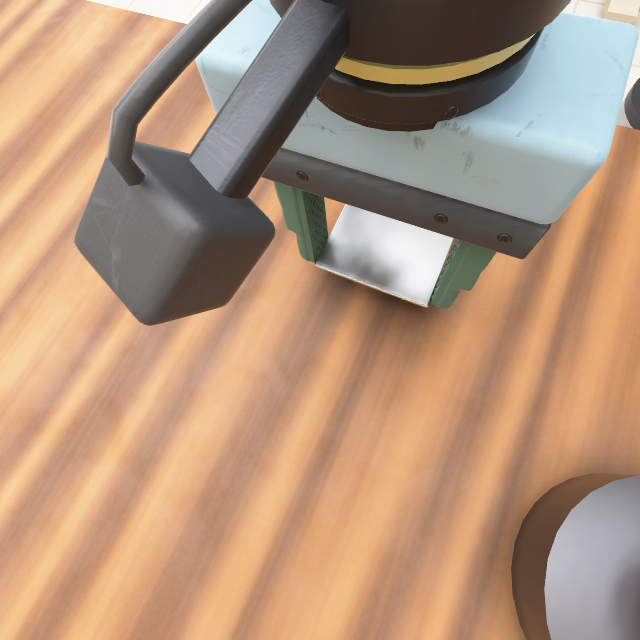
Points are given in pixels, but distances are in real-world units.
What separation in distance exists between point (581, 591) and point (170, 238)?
0.199 metres

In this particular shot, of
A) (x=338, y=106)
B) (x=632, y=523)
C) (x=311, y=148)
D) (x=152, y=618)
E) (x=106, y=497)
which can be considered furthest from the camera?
(x=106, y=497)

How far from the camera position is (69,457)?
9.04 inches

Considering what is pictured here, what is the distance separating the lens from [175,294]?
6.6 cm

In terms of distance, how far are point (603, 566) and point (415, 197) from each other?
0.539 ft

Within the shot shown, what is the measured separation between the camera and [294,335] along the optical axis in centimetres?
24.5

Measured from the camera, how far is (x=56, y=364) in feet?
0.822

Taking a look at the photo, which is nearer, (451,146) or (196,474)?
(451,146)

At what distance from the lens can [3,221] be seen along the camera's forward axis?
294 millimetres

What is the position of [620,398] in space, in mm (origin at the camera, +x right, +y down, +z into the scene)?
(166, 43, 217)

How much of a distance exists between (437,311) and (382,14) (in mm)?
191

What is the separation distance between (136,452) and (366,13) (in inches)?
9.27

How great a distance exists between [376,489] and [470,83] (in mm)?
190

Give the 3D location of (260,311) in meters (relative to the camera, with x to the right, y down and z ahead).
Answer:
(-0.038, -0.005, 0.252)

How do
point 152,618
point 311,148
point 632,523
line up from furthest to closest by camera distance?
point 152,618, point 632,523, point 311,148

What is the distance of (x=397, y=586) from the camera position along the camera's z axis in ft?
0.639

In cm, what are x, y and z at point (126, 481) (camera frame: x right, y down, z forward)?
(-11.0, 9.2, 22.2)

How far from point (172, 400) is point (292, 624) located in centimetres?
13.4

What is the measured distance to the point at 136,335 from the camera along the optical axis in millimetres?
253

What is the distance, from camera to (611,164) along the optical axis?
269 mm

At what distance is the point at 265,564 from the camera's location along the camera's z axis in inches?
7.98

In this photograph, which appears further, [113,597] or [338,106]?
[113,597]

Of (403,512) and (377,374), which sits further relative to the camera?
(377,374)
